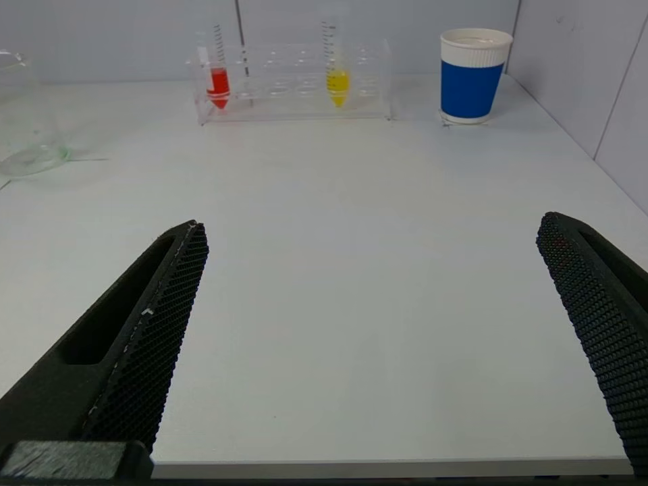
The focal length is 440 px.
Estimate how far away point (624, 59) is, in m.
0.386
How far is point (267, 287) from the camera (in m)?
0.306
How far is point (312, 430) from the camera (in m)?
0.223
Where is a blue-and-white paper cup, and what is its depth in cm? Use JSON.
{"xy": [474, 48], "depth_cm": 44.7}
